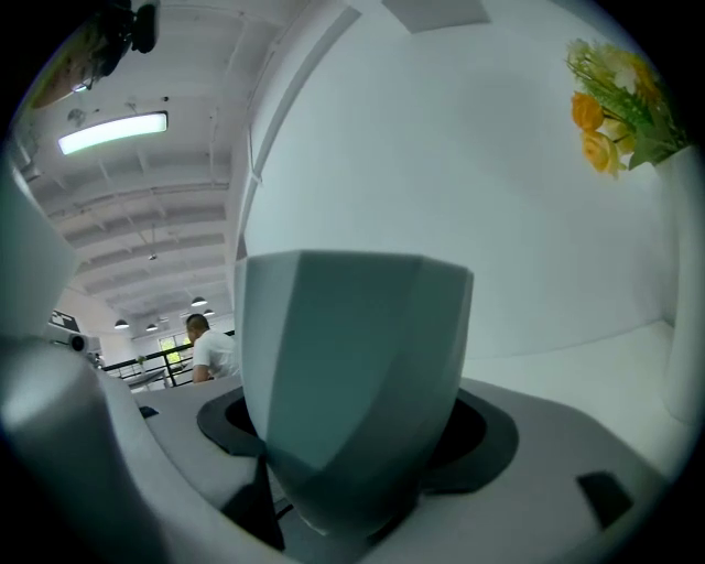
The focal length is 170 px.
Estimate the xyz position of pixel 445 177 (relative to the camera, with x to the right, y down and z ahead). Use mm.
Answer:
(192, -219, 285)

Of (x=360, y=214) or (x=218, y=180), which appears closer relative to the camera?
(x=360, y=214)

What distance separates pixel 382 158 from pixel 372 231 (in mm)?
204

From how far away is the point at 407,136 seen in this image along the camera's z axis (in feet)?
1.028

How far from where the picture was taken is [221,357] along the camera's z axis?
33.66 inches

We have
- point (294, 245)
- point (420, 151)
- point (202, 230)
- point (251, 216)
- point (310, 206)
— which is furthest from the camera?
point (202, 230)

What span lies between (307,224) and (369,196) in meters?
0.358

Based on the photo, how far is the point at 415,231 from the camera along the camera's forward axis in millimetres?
365

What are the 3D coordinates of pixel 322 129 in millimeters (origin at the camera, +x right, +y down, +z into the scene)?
(-121, -608, 512)

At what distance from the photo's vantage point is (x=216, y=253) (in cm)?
389.9

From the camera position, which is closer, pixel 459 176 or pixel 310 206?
pixel 459 176

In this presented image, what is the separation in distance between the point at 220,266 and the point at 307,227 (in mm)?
4969

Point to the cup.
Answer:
[354, 362]

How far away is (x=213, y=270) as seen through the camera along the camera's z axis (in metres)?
4.007

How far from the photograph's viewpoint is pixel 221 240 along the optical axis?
368.1 centimetres

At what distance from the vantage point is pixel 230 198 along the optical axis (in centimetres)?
215.8

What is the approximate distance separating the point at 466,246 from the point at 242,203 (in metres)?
1.860

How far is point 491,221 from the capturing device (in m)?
0.244
